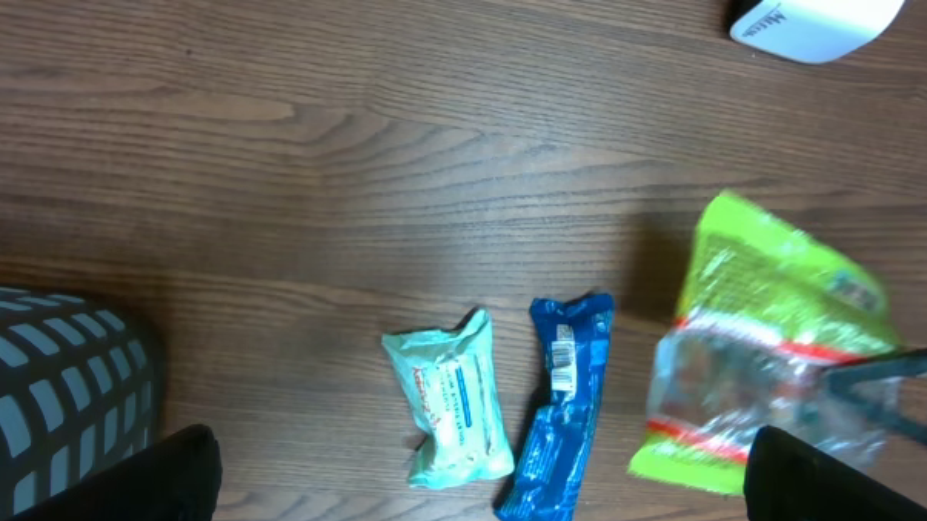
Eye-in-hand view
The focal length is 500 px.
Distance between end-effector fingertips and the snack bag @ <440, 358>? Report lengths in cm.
24.8
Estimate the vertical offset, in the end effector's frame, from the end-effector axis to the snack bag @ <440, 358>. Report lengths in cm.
12.7 down
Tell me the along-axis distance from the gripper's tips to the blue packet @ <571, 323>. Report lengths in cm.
24.2
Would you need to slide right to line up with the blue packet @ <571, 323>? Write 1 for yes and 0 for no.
1
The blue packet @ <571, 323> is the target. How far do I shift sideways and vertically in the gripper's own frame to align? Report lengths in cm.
7.0 to the right and 11.8 down
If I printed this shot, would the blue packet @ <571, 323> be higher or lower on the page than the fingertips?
higher
